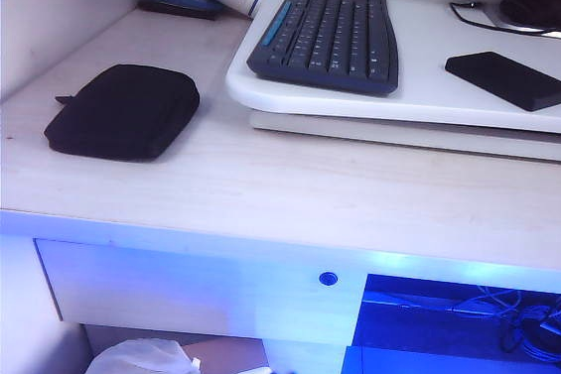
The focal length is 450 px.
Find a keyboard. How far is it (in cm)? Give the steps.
Location: (330, 36)
Edges: (270, 23), (395, 42)
Size in pixels = sqrt((395 - 270)^2 + (42 - 23)^2) = 126 px
Physical size: about 14.6 cm
Distance from the camera = focal length * physical size / size in pixels = 450 * 14.6 / 126 = 52.1 cm
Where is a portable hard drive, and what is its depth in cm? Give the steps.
Location: (528, 88)
Edges: (454, 57), (560, 102)
Size in pixels = sqrt((560 - 454)^2 + (102 - 57)^2) = 115 px
Physical size: about 12.6 cm
Distance from the camera = focal length * physical size / size in pixels = 450 * 12.6 / 115 = 49.3 cm
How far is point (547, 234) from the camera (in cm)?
38.7
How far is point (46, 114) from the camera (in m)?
0.439
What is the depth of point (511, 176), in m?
0.454
